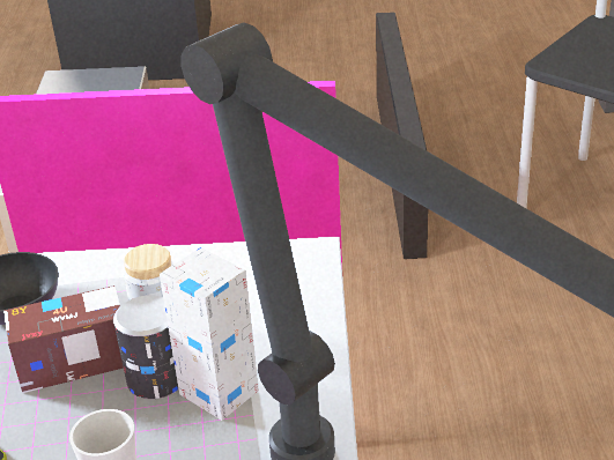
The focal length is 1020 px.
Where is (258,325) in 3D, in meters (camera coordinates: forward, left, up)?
(1.371, 0.064, -0.127)

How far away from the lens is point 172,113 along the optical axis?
1688 millimetres

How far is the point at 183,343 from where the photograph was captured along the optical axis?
1.20m

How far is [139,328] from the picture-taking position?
120.7 centimetres

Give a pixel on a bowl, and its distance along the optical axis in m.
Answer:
[8, 284], 1.450 m

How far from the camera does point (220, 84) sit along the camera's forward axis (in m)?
0.91

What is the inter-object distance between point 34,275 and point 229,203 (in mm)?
433

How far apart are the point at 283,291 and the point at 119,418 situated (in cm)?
24.0

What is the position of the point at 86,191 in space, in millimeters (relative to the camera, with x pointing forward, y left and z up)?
(1771, 375, 66)

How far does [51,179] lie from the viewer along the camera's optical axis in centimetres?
175.6

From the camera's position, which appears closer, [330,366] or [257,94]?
[257,94]

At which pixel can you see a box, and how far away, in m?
(64,339), 1.262 m

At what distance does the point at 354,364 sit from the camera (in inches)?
93.10

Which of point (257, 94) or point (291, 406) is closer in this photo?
point (257, 94)

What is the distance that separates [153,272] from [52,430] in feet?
0.72

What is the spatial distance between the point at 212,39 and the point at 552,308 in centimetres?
175.3

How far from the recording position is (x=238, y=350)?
3.953ft

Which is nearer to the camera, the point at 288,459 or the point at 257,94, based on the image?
the point at 257,94

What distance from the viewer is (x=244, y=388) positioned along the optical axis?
1242 millimetres
